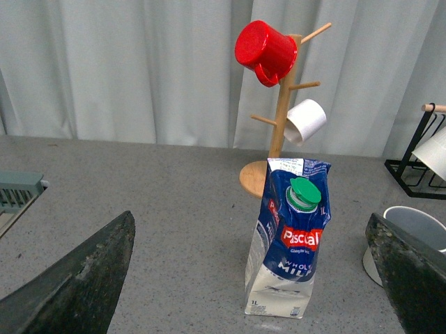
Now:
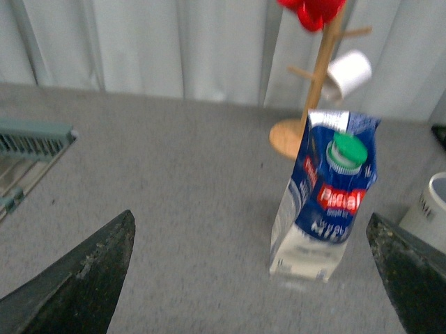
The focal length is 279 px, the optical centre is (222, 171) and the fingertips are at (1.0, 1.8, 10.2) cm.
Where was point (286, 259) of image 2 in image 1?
[259, 299]
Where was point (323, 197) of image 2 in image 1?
[286, 238]
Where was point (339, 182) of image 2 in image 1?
[299, 222]
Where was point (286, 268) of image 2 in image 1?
[261, 309]
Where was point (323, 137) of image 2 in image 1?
[282, 182]
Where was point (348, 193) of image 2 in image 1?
[307, 233]
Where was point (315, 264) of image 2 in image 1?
[287, 303]
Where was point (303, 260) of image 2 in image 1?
[276, 299]
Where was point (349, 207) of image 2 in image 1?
[309, 246]
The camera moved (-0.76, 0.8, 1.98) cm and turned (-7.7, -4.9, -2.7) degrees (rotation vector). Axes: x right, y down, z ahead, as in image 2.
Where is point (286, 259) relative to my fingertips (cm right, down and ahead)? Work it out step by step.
Match in image 1: (259, 299)
Lens distortion: small
Without the rotation = (259, 299) rotated by (7.7, 4.9, 2.7) degrees = (276, 259)
Disparity in x = 276 − 286 = -10 px
Pixels from centre = 276 − 222 = 54 px
Depth = (focal length × move right − pixels from centre × move ahead) ÷ disparity = (279 × (-0.76) − 54 × 1.98) ÷ (-10) = (-212.04 − 106.92) ÷ (-10) = -318.96 ÷ (-10) = 31.9 cm
Right of the camera = (x − centre x) × depth ÷ focal length = (286 − 222) × 31.9 ÷ 279 = 7.3 cm
Down from the camera = (y − centre y) × depth ÷ focal length = (259 − 171) × 31.9 ÷ 279 = 10.1 cm
From the fingertips = (right, down, depth) − fingertips = (7.3, 10.1, 31.9) − (1.0, 1.8, 10.2) = (6.3, 8.3, 21.7) cm
Is that point where the fingertips would close? no
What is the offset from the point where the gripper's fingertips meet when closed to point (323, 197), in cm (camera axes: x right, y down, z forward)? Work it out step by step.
Match in image 1: (286, 238)
Lens distortion: small
Without the rotation = (286, 238) rotated by (7.7, 4.9, 2.7) degrees = (307, 204)
Disparity in x = 307 − 323 = -16 px
Pixels from centre = 307 − 222 = 85 px
Depth = (focal length × move right − pixels from centre × move ahead) ÷ disparity = (279 × (-0.76) − 85 × 1.98) ÷ (-16) = (-212.04 − 168.3) ÷ (-16) = -380.34 ÷ (-16) = 23.8 cm
Right of the camera = (x − centre x) × depth ÷ focal length = (323 − 222) × 23.8 ÷ 279 = 8.6 cm
Down from the camera = (y − centre y) × depth ÷ focal length = (197 − 171) × 23.8 ÷ 279 = 2.2 cm
From the fingertips = (right, down, depth) − fingertips = (8.6, 2.2, 23.8) − (1.0, 1.8, 10.2) = (7.6, 0.4, 13.6) cm
Is that point where the fingertips would close? no
